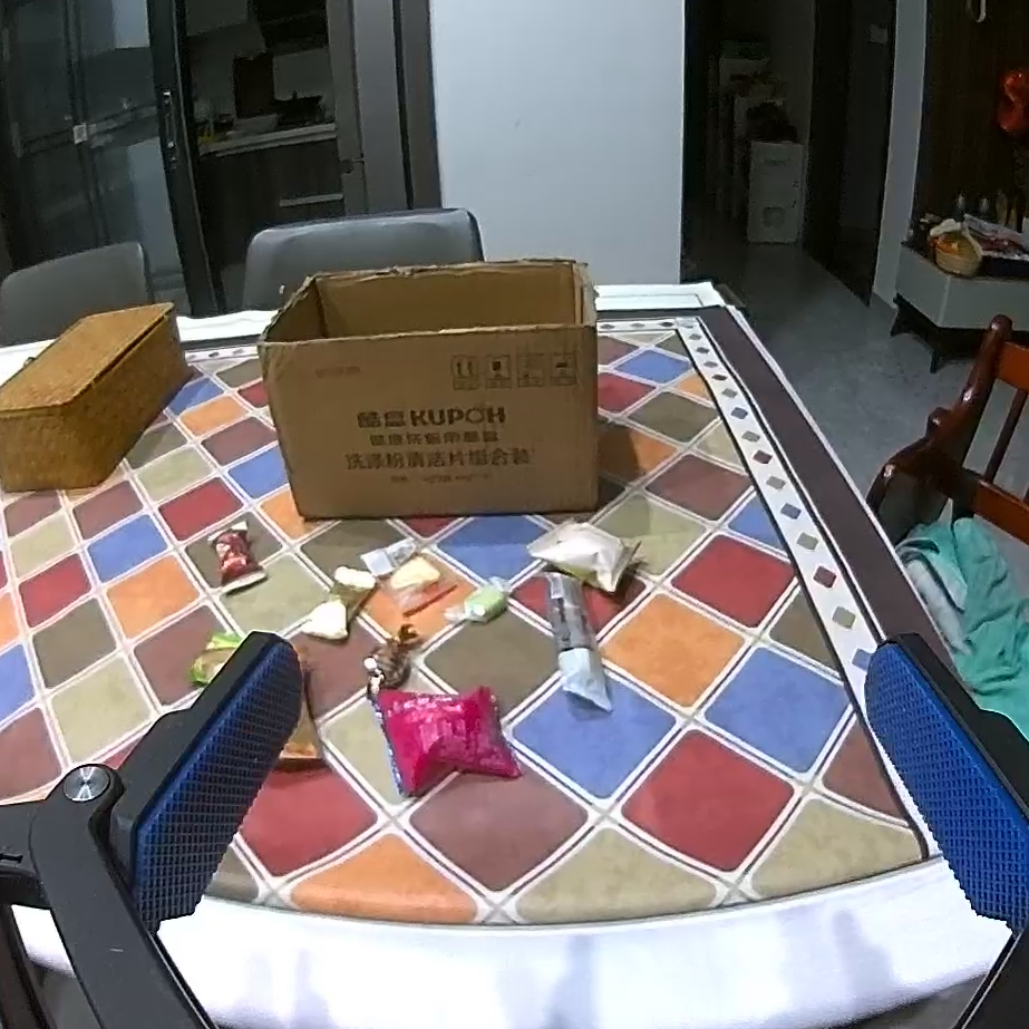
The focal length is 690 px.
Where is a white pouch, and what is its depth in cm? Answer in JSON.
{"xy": [588, 554], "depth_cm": 43.3}
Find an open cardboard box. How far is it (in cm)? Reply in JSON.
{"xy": [442, 399], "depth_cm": 45.0}
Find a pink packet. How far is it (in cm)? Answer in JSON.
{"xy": [450, 737], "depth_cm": 31.0}
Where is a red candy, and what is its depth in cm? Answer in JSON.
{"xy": [236, 559], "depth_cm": 43.7}
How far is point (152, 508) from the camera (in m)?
0.514
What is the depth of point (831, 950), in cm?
22.6
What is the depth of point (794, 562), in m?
0.456
